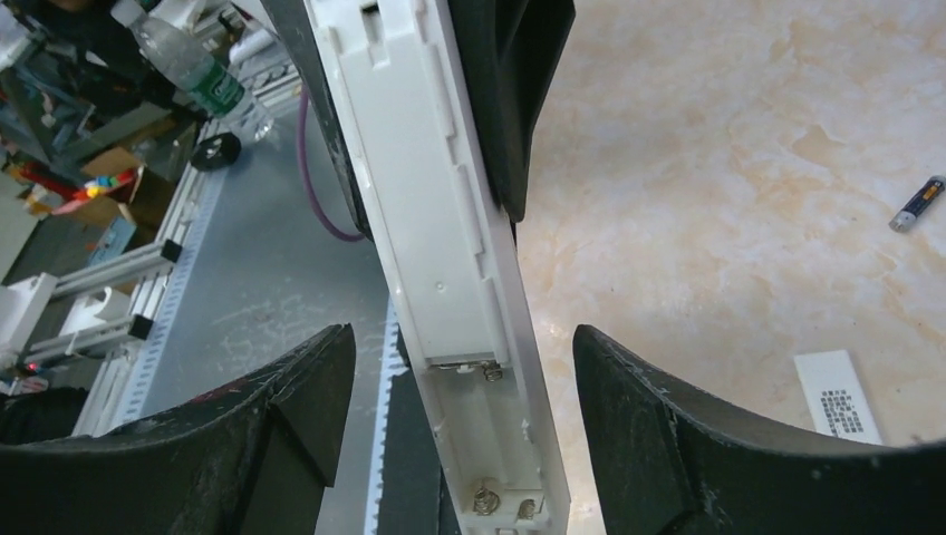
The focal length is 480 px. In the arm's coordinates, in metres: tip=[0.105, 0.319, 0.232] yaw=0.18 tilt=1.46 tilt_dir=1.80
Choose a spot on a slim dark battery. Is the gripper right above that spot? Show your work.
Slim dark battery: pixel (901, 223)
Where the gripper would land: (460, 337)
Gap right in the picture ≈ 0.212 m
Gap up in the picture ≈ 0.127 m
Picture right, in the arm's axes = (cos(yaw), sin(yaw)) = (cos(0.18), sin(0.18)) = (0.984, 0.179)
Picture up, in the arm's axes = (-sin(yaw), cos(yaw)) = (-0.179, 0.984)
Move = gap right · picture right + gap up · picture up = 0.212 · (0.984, 0.179) + 0.127 · (-0.179, 0.984) = (0.186, 0.163) m
Goal = tip + move = (0.105, 0.319) + (0.186, 0.163) = (0.291, 0.482) m
Length of the move = √(0.186² + 0.163²) = 0.247 m
Lined up (within 0.02 m)? 0.247 ≥ 0.02, so no
